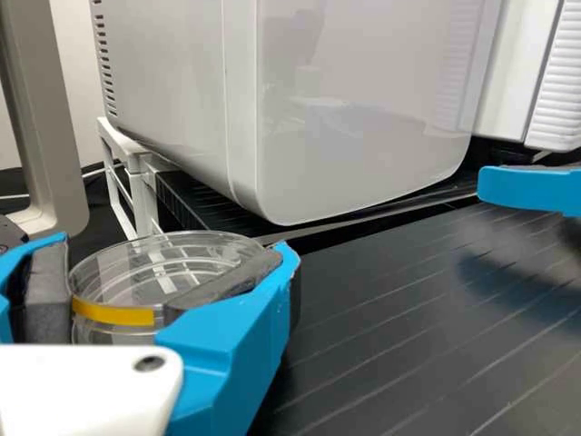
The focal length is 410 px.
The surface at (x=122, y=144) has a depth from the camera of 533 mm.
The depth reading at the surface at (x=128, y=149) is 512 mm.
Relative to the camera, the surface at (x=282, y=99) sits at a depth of 247 mm.
